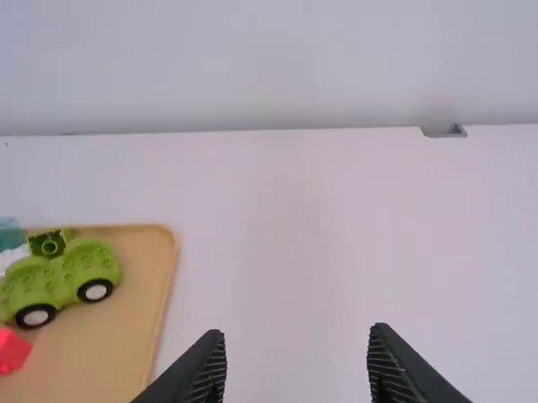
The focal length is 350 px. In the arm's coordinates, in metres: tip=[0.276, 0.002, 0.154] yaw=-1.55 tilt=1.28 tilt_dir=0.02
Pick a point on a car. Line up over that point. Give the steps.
Car: at (68, 269)
Where the gripper would land: below the image
Gap right in the image ≈ -0.209 m
Gap up in the image ≈ 0.155 m
Image right, in the arm's axes = (cos(yaw), sin(yaw)) = (cos(-1.55), sin(-1.55)) = (0.021, -1.000)
Image up, in the arm's axes = (-sin(yaw), cos(yaw)) = (1.000, 0.021)
Move = gap right × image right + gap up × image up = -0.209 × (0.021, -1.000) + 0.155 × (1.000, 0.021) = (0.151, 0.212) m
Target = tip + move = (0.276, 0.002) + (0.151, 0.212) = (0.427, 0.214) m
Distance to move = √(0.151² + 0.212²) = 0.260 m
Already lined up (within 0.02 m)? 0.260 ≥ 0.02, so no
